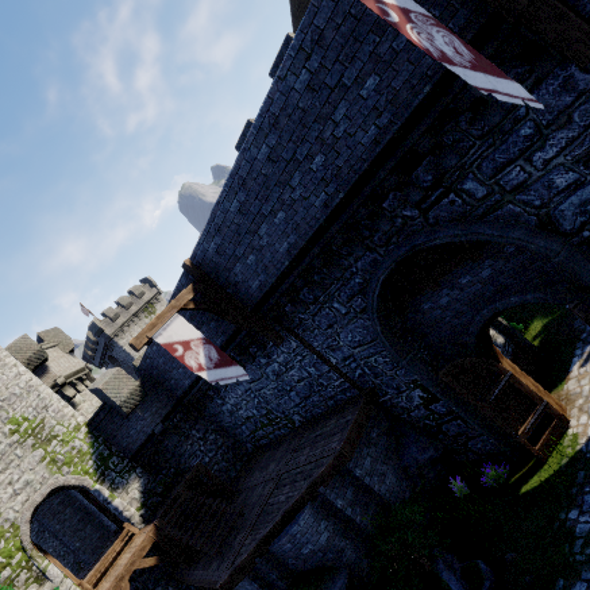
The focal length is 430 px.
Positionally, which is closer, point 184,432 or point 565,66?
point 565,66

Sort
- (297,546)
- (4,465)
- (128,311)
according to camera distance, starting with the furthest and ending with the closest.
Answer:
(128,311), (4,465), (297,546)

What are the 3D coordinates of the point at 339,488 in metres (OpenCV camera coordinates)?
(1.20, 5.50, 12.51)

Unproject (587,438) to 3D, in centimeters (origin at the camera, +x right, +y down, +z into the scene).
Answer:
(714, 353, 1152)

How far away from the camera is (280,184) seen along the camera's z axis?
33.4 ft

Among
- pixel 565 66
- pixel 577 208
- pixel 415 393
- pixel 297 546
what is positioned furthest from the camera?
pixel 415 393

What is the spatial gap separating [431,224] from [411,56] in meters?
3.47

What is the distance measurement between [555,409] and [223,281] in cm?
979

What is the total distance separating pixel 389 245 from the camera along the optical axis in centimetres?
1046

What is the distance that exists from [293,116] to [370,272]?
4.26 m

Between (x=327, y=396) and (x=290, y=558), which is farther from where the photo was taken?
(x=327, y=396)

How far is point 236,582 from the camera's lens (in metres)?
12.4

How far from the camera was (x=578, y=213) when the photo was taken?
832 cm

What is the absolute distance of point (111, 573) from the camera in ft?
53.9

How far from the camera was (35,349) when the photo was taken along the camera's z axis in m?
22.9

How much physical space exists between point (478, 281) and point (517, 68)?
16.7ft

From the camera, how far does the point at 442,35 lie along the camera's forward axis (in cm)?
516

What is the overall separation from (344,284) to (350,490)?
596 centimetres

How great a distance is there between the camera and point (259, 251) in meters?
11.8

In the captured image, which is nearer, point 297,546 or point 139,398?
point 297,546

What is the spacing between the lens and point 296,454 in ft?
49.8

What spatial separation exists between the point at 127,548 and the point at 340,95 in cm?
1879

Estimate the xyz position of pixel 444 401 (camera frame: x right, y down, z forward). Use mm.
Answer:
(4066, 2953, 12483)
